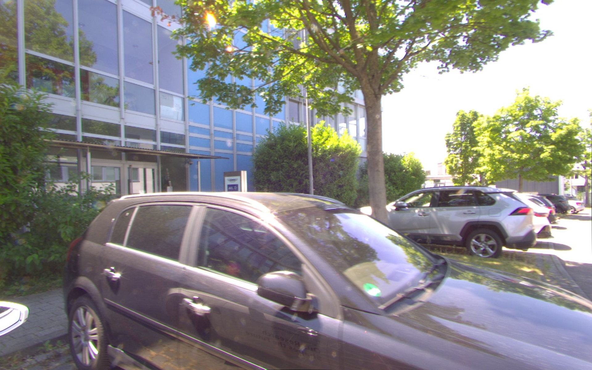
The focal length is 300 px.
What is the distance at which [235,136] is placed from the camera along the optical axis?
44.3 feet

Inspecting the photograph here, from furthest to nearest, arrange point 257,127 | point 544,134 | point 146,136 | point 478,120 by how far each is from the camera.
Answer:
point 478,120, point 544,134, point 257,127, point 146,136

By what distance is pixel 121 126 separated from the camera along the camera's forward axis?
9677 mm

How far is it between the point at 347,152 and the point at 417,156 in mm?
8186

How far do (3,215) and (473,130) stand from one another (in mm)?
29523

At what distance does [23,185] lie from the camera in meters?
4.32

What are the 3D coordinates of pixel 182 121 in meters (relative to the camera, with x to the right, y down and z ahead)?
(-4.29, -2.50, 11.44)

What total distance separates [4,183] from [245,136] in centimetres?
1015

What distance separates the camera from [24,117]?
4.61 meters

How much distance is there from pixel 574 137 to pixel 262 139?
19847 mm

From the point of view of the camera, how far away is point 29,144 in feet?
15.9

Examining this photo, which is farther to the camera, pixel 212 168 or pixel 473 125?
pixel 473 125

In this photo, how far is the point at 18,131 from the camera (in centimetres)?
451

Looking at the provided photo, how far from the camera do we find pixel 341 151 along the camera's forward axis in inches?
469

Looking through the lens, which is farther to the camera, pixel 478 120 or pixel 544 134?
pixel 478 120

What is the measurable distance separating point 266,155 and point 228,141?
2702 mm

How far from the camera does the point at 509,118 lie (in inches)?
826

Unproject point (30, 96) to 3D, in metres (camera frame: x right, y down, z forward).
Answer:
(-4.02, -1.36, 4.58)

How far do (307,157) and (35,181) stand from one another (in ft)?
26.2

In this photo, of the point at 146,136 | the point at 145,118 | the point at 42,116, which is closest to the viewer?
the point at 42,116

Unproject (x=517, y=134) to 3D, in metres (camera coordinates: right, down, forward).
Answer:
(14.60, -3.58, 19.94)

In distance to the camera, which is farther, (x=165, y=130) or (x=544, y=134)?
(x=544, y=134)

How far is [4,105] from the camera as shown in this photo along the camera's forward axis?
14.0 feet
